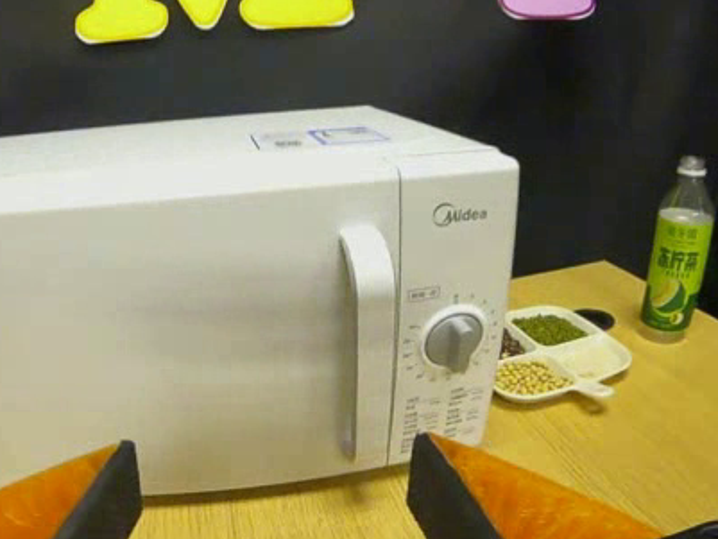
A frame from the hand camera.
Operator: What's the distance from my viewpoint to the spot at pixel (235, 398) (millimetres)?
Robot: 310 millimeters or so.
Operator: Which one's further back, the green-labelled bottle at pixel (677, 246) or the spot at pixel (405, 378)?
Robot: The green-labelled bottle at pixel (677, 246) sits farther back.
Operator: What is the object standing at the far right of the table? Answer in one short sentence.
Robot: It is a clear bottle with a green label and a pale cap.
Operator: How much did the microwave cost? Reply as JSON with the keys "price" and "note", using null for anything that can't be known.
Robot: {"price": null, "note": "The photo doesn't show what the microwave cost."}
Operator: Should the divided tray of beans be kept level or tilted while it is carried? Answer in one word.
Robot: Level
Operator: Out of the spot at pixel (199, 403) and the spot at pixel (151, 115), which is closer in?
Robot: It's the spot at pixel (199, 403).
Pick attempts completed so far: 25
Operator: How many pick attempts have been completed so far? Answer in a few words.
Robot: 25 pick attempts
